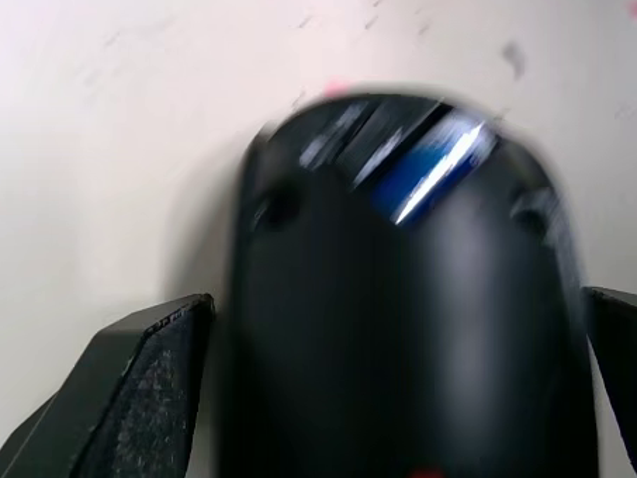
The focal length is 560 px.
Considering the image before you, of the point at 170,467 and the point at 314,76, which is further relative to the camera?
the point at 314,76

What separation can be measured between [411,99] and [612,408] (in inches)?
2.55

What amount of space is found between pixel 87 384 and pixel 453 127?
0.073 meters

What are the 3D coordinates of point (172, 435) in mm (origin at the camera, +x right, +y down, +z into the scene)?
(-21, 28, 78)

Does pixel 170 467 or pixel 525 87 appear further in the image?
pixel 525 87

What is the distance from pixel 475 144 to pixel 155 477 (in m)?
0.075

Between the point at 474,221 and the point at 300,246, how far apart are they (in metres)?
0.029

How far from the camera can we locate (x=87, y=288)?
4.21 inches

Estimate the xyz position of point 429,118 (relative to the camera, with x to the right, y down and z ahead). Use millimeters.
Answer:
(20, -22, 101)

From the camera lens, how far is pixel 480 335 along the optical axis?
82mm

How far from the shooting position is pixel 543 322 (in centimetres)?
8.3

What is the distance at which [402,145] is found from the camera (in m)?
0.097

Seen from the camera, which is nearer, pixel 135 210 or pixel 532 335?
pixel 532 335

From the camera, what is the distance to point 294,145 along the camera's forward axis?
0.101 meters

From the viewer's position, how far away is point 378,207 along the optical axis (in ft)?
0.300

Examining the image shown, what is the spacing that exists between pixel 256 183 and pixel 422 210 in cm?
3.0

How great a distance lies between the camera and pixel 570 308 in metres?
0.086

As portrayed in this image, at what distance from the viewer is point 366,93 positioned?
0.343ft

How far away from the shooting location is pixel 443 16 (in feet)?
0.475

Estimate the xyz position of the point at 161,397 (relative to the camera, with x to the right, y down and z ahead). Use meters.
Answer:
(-0.021, 0.021, 0.075)

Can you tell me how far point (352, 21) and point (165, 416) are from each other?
108 mm
